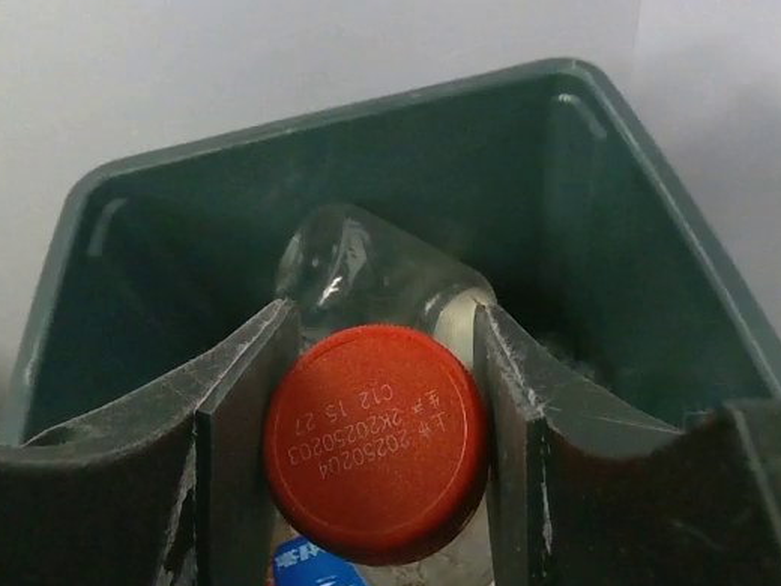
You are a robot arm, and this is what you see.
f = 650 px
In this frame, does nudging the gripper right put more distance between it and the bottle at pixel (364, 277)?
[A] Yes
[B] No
[A]
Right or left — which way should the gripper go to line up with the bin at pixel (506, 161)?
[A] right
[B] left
[A]
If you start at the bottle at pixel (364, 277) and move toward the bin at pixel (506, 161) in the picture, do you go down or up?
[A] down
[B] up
[B]
